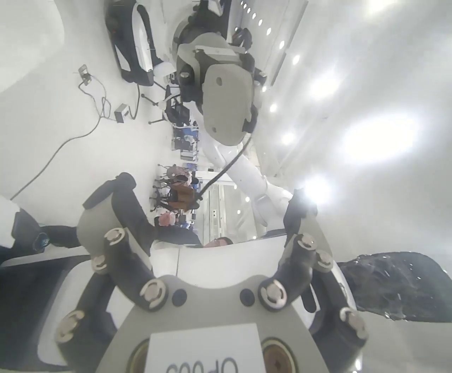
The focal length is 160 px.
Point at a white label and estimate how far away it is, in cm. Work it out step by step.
Location: (231, 349)
Edges: (148, 348), (261, 348)
Span in pixels = 261 − 148 = 113 px
True span ≈ 3.3 cm
Distance = focal length × true span ÷ span in pixels = 160 × 3.3 ÷ 113 = 4.7 cm
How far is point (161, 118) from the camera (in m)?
3.605
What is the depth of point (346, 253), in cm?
376.7
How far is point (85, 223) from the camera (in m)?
0.076
